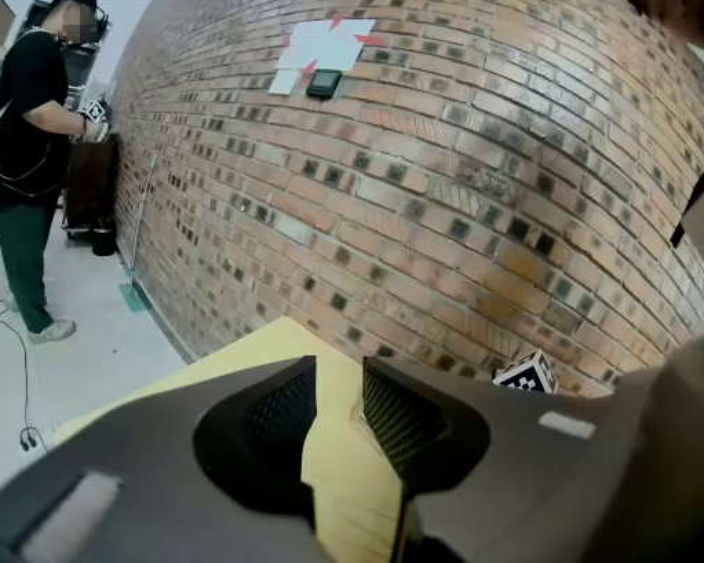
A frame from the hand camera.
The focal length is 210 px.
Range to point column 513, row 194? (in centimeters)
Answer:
about 37.2 centimeters
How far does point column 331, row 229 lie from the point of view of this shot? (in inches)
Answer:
about 20.8 inches
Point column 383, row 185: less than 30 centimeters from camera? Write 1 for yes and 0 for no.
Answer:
0
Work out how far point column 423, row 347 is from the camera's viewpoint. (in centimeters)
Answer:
about 51.6 centimeters
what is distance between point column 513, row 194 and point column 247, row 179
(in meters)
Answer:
about 0.745 meters
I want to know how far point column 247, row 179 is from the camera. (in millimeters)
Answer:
about 581 millimeters
